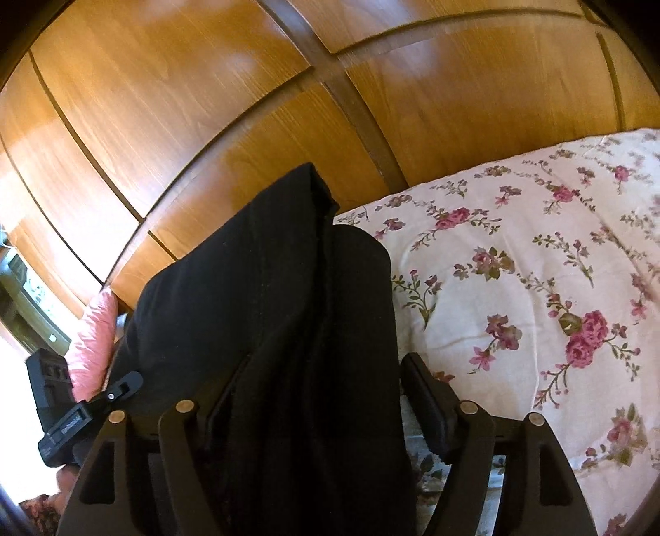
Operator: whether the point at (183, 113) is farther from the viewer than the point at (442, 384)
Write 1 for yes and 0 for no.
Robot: 1
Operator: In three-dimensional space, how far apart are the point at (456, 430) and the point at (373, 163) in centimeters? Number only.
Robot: 25.4
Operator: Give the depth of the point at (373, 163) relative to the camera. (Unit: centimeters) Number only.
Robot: 24.4
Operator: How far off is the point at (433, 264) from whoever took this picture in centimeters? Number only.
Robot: 14.5
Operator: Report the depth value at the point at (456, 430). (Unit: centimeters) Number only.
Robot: 6.3
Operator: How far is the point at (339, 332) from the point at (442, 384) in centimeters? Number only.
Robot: 4.4
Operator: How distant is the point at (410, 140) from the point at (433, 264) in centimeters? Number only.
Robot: 15.6
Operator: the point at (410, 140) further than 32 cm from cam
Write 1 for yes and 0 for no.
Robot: 0
